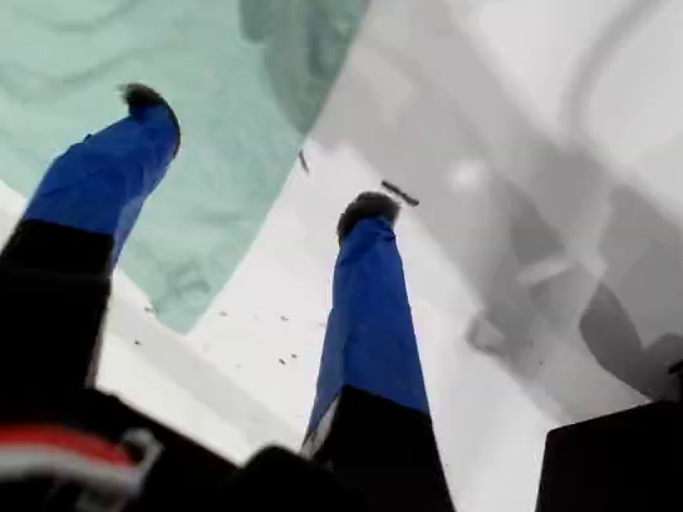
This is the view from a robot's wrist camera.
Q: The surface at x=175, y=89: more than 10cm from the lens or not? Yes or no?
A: yes
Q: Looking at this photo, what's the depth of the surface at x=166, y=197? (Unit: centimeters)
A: 31.0
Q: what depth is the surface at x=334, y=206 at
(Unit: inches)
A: 10.5
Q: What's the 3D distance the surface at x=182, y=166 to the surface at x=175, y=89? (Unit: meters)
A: 0.037
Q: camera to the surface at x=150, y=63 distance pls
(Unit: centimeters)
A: 26.9
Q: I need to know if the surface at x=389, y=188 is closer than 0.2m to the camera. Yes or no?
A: no
